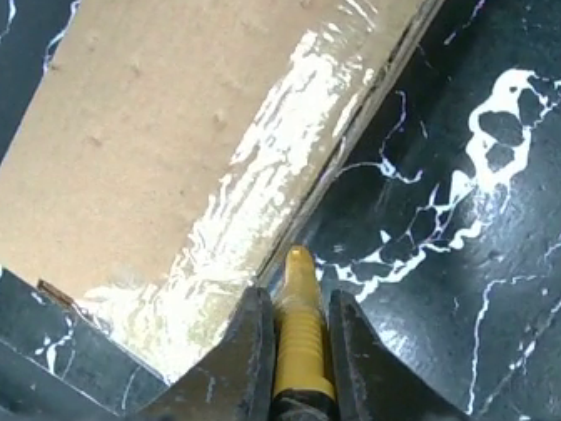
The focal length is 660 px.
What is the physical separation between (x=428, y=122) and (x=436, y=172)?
0.02 m

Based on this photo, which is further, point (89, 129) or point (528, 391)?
point (528, 391)

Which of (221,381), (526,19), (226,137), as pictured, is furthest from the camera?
(526,19)

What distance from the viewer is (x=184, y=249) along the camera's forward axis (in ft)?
0.68

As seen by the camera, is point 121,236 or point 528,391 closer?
point 121,236

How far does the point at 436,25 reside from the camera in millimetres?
231

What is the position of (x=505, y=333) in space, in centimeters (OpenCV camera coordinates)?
(8.4, 4.6, 23.9)

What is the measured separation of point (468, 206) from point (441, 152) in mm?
22

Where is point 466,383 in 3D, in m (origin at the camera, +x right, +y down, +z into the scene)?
(0.071, 0.066, 0.245)

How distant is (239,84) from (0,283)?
154 millimetres

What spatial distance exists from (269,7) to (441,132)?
8.1 centimetres

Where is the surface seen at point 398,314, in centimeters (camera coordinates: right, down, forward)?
(4.5, 4.0, 24.7)

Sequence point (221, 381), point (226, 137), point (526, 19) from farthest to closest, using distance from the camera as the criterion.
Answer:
point (526, 19) > point (226, 137) > point (221, 381)

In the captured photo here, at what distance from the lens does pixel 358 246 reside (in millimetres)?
247

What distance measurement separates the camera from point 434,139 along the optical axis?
236 millimetres

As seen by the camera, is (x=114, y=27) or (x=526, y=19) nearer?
(x=114, y=27)

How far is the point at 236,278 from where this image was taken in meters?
0.20

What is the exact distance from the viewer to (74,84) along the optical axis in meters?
0.21

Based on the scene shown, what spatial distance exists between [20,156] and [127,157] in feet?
0.12

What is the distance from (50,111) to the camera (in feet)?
0.69

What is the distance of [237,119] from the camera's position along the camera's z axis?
7.80 inches

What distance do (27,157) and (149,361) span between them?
0.08 meters

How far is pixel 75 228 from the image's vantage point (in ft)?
0.70
